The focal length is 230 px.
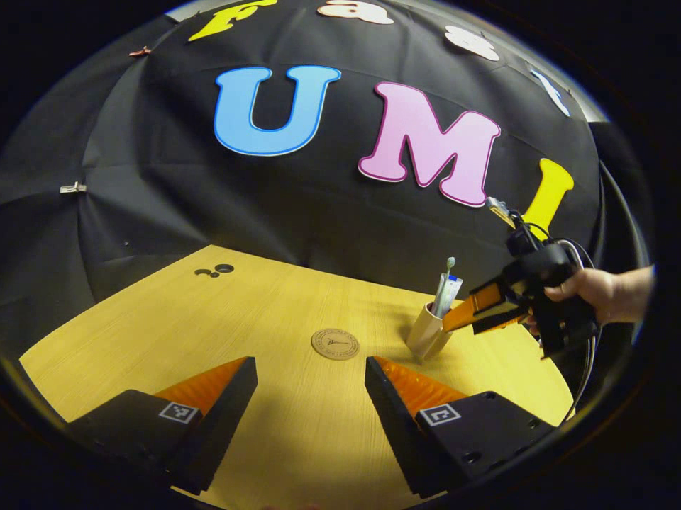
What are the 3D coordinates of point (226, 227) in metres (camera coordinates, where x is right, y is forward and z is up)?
(-0.341, 0.620, 0.099)

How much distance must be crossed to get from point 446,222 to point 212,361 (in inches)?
25.35

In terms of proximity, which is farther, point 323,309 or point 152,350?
point 323,309

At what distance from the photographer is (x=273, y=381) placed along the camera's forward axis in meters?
0.270

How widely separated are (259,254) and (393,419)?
65.9 centimetres

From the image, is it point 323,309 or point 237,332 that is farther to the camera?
point 323,309

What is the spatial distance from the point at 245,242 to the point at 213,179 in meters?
0.242

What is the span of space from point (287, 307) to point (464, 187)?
56.5 cm

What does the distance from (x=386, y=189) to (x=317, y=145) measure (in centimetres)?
21.2

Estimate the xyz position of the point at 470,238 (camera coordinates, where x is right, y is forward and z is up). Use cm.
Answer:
(38.6, 59.2, 5.7)

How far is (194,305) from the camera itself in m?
0.373

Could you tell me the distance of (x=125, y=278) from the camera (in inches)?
19.27

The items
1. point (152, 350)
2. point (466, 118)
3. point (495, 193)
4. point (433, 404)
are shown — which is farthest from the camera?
point (495, 193)

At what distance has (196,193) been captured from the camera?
21.07 inches

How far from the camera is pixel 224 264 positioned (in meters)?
0.569

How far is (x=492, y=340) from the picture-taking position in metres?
0.479

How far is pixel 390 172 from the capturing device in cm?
52.2

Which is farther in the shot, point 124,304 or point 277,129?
point 277,129

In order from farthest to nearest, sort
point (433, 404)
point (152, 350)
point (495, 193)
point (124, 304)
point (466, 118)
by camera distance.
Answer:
point (495, 193) → point (466, 118) → point (124, 304) → point (152, 350) → point (433, 404)

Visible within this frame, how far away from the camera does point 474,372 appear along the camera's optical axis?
366 mm

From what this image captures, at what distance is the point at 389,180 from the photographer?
531 mm

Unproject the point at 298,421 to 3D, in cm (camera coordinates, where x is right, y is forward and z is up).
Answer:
(-4.5, 21.1, -24.1)

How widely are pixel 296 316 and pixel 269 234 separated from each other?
0.311 meters
